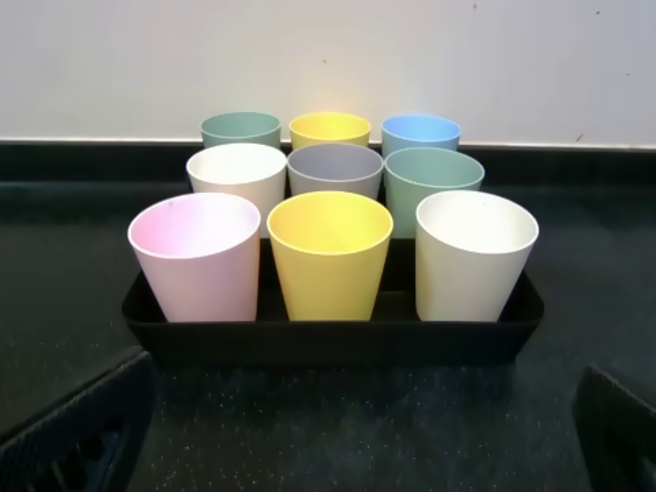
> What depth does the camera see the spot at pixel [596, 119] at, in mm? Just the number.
463
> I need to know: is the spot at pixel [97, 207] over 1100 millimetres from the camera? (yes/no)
No.
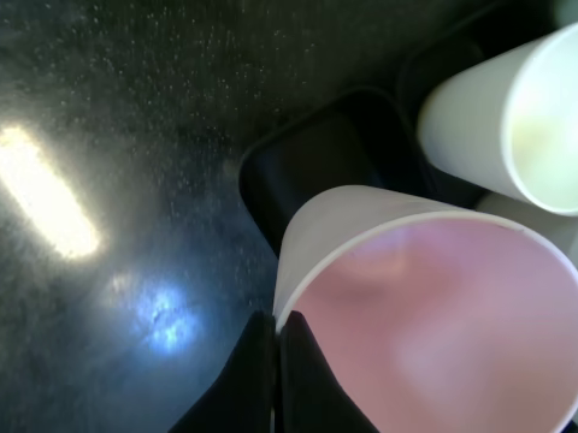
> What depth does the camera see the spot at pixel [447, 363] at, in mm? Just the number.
118
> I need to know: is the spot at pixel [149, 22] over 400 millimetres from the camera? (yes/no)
No.
